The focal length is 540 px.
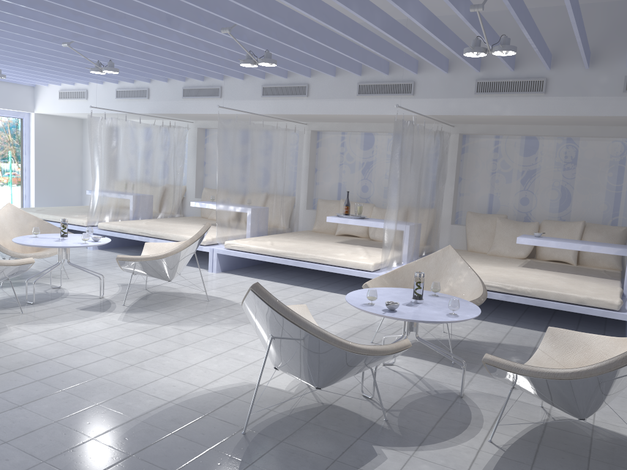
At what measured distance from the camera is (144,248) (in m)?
5.48

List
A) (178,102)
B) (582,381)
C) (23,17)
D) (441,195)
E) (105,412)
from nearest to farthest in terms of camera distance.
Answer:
(582,381), (105,412), (23,17), (441,195), (178,102)

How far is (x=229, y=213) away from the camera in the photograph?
671cm

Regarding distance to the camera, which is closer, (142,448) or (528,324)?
(142,448)

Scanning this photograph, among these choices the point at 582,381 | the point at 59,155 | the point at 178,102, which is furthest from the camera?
the point at 59,155

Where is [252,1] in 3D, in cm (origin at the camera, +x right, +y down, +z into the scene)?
(-45, -172, 400)

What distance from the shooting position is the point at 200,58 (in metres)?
6.09

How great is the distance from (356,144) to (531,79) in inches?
113

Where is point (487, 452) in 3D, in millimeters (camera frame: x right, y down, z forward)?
(845, 1059, 2642)

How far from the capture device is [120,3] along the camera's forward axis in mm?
4243

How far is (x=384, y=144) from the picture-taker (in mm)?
7701

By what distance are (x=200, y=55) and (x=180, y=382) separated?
408 cm

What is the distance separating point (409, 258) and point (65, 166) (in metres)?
7.34

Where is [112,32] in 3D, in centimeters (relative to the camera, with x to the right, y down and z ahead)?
(-186, -188, 504)

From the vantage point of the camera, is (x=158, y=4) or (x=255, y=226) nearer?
(x=158, y=4)

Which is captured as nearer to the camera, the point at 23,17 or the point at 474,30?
the point at 474,30

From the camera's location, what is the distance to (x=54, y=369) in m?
3.32

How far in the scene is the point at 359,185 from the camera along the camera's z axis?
26.0 ft

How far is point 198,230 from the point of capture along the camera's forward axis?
721 centimetres

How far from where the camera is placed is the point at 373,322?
190 inches

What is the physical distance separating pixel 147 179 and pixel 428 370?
19.9ft

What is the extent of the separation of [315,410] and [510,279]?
2.83 meters

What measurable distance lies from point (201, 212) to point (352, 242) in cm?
312
